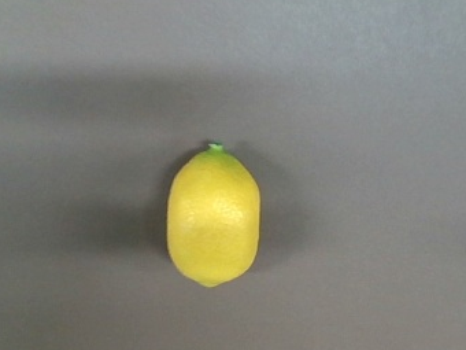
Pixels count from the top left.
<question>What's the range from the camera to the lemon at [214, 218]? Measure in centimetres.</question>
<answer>32.0</answer>
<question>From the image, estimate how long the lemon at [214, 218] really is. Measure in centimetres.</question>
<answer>9.4</answer>
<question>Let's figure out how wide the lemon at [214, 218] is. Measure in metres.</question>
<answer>0.060</answer>
